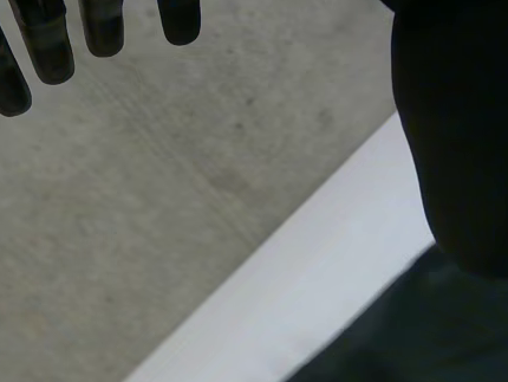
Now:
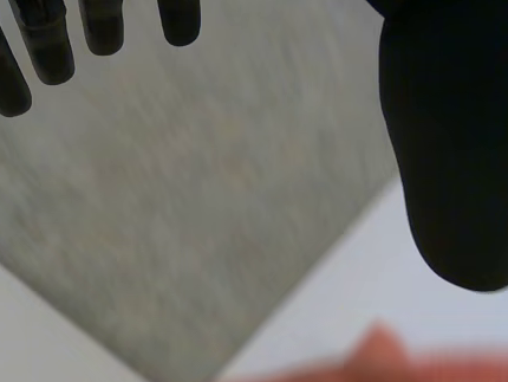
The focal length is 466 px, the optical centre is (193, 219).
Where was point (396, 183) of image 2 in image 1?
[170, 338]
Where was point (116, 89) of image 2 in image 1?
out of view
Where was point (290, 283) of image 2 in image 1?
out of view
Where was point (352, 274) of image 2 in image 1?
out of view
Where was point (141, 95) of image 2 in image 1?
out of view
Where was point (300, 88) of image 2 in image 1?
[91, 253]
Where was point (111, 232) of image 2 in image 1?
out of view
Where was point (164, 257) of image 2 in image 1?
out of view
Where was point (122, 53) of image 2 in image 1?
out of view
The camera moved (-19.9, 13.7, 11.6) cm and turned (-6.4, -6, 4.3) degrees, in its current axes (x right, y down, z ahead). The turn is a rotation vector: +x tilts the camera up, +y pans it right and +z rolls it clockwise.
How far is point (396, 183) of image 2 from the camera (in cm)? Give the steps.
In image 1: (170, 338)
Lens distortion: small
With the camera's turn undone = (170, 338) rotated by (6.4, 6, -4.3) degrees = (226, 284)
Shift in x = 226 - 396 = -170 px
Pixels from centre = 226 - 193 = 33 px
Depth = (focal length * move right - pixels from centre * move ahead) / shift = (466 * (-19.9) - 33 * 11.6) / (-170) = (-9273.4 - 382.8) / (-170) = -9656.2 / (-170) = 56.8 cm
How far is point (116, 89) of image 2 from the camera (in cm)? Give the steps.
In image 1: out of view, so can't triangulate
Depth: about 52.1 cm
